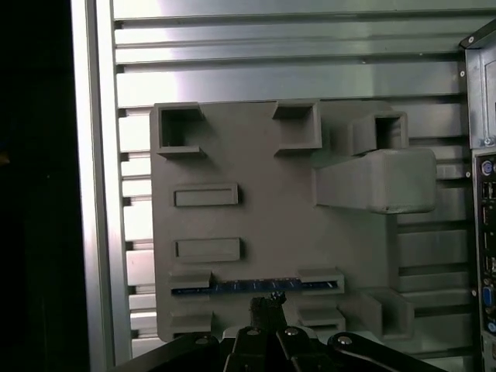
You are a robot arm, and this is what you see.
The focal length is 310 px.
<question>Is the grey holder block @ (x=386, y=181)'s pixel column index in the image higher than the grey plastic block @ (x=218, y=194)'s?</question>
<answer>yes</answer>
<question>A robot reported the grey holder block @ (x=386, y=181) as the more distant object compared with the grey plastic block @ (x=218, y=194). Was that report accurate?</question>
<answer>no</answer>
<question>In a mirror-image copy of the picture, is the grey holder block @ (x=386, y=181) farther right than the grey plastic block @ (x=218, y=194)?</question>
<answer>no</answer>
